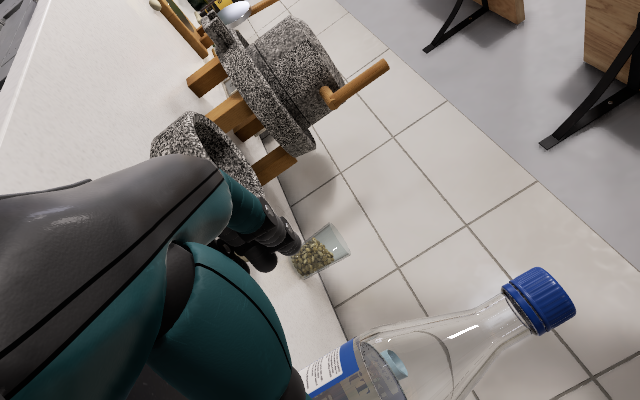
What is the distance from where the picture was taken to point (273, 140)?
3.812 ft

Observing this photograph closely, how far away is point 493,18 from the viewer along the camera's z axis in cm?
99.9

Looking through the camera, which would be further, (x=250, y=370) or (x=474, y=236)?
(x=474, y=236)

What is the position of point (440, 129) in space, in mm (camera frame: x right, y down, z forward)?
(273, -160, 895)

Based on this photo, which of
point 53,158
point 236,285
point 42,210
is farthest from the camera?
point 53,158

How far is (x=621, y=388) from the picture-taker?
53.0 cm

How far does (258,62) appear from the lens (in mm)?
720

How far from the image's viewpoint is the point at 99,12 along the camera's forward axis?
619 millimetres

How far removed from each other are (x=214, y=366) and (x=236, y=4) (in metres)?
1.257

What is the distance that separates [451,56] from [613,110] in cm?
39.4

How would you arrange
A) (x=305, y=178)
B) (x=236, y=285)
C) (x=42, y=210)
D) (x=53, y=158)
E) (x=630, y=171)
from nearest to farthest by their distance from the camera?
(x=42, y=210) → (x=236, y=285) → (x=53, y=158) → (x=630, y=171) → (x=305, y=178)

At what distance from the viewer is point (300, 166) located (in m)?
1.049

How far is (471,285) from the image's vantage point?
0.689 metres

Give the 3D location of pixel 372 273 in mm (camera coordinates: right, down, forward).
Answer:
(105, 147, 790)

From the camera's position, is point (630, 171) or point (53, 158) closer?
point (53, 158)

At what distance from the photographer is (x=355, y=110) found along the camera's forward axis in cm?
106.2

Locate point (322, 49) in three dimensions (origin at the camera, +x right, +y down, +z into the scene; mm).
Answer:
(5, -273, 717)

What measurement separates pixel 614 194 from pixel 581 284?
6.70 inches

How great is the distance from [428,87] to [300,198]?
42.0cm

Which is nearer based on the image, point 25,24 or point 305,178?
point 25,24

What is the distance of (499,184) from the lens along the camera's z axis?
29.95 inches

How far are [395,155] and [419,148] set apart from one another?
0.056 m

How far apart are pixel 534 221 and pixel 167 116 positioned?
2.102 feet
